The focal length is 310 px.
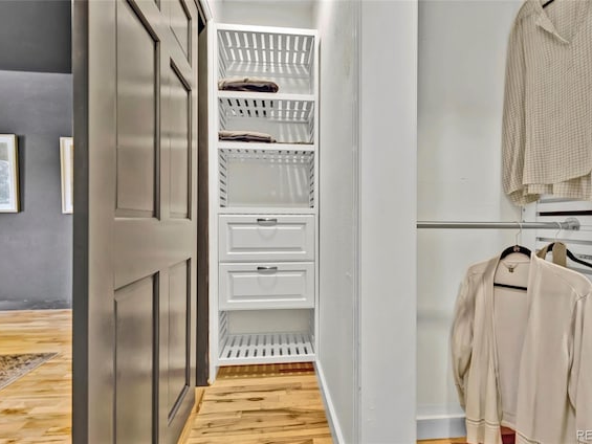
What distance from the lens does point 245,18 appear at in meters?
2.07

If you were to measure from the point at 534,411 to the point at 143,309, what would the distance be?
130 cm

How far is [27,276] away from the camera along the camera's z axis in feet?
10.8

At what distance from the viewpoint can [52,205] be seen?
3374 mm

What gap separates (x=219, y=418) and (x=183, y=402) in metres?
0.23

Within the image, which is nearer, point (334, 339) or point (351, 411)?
point (351, 411)

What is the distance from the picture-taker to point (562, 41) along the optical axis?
1011 mm

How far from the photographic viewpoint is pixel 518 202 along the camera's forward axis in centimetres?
124

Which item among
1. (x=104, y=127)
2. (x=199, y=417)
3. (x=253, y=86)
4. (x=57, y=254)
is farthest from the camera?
(x=57, y=254)

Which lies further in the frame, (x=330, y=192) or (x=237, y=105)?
(x=237, y=105)

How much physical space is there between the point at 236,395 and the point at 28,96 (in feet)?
12.4

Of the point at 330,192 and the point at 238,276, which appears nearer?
the point at 330,192

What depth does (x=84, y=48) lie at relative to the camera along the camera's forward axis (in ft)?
1.96

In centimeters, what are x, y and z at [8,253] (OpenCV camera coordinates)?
(-297, 33, 331)

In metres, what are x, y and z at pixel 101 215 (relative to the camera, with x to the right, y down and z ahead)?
(-0.40, -0.01, 0.64)

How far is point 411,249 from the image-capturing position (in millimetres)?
901

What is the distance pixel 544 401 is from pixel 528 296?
34 centimetres

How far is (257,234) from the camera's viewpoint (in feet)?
5.82

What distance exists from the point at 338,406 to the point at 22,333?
2866 mm

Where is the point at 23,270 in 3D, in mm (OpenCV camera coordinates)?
(-2819, 506, 3300)

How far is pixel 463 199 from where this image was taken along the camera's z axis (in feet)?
4.09

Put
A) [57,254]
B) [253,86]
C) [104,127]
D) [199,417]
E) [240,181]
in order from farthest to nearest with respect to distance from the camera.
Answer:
[57,254]
[240,181]
[253,86]
[199,417]
[104,127]

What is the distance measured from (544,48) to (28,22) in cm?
348
